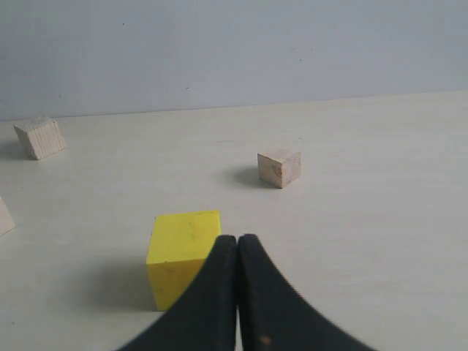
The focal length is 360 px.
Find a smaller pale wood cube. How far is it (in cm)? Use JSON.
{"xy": [278, 164], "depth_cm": 43.8}
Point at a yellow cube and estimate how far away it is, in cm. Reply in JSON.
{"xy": [184, 237], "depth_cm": 31.0}
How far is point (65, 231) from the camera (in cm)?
42.4
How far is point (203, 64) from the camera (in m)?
0.653
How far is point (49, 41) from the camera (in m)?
0.645
